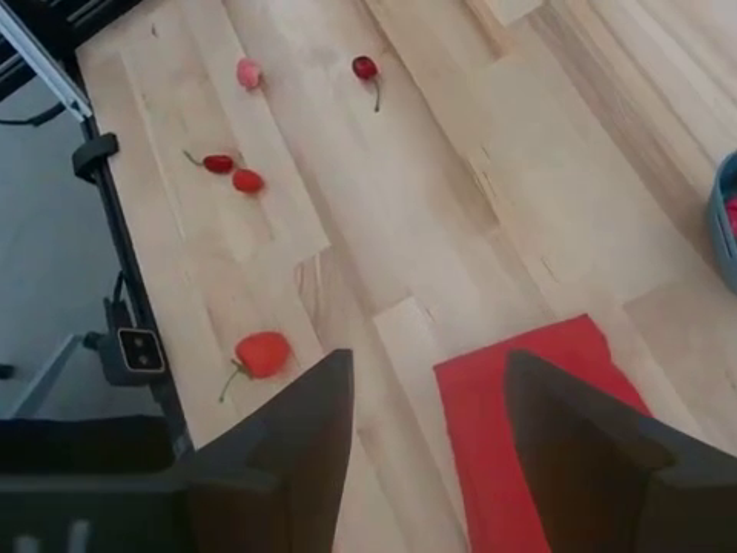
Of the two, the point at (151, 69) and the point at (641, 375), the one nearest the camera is the point at (641, 375).
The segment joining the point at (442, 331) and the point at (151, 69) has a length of 18.0 inches.
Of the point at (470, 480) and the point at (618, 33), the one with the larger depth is the point at (618, 33).
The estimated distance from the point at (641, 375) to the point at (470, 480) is 5.7 inches.
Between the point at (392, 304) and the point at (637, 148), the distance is 9.3 inches.
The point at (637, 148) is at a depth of 15.3 inches.
